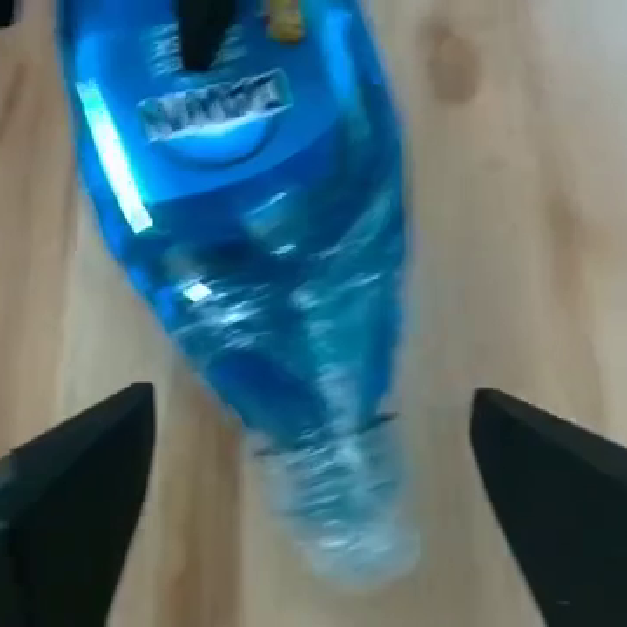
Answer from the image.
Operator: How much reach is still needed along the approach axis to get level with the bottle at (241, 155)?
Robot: 0.5 in
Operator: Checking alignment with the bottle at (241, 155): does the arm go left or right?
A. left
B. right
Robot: A
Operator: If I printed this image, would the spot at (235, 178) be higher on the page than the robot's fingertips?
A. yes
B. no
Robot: A
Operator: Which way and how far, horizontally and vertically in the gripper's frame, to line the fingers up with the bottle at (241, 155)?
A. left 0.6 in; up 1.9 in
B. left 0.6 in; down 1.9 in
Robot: A
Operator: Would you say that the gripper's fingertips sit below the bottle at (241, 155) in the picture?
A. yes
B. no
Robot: A
